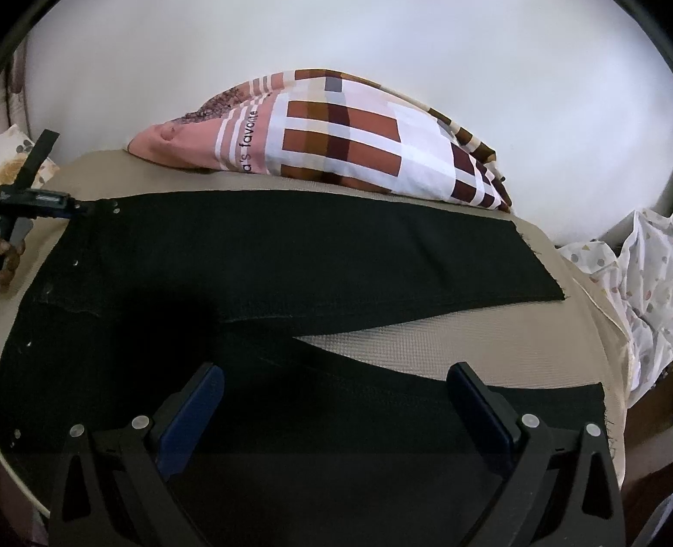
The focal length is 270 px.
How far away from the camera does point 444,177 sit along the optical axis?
1.266 feet

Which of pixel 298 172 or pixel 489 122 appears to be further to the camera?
pixel 489 122

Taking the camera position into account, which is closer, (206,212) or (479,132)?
(206,212)

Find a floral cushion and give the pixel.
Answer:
(9,158)

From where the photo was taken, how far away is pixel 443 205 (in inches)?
16.50

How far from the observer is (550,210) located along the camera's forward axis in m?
0.565

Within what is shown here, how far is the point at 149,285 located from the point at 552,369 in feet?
1.490

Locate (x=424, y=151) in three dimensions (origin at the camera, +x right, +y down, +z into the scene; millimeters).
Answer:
(138, -193, 370)

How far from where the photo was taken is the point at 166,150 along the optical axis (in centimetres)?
33.3

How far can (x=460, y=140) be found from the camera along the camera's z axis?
1.561 feet

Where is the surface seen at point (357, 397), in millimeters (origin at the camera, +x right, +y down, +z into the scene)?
(16, 93, 183)

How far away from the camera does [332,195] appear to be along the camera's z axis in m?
0.353

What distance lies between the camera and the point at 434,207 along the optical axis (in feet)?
1.335

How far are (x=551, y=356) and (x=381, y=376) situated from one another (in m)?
0.248

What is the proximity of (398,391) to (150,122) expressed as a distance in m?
0.746

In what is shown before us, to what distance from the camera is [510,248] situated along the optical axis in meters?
0.379

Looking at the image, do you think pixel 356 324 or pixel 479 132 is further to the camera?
pixel 479 132

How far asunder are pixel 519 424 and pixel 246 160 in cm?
39.4

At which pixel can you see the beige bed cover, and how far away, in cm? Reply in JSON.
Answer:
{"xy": [489, 353], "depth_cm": 23.6}
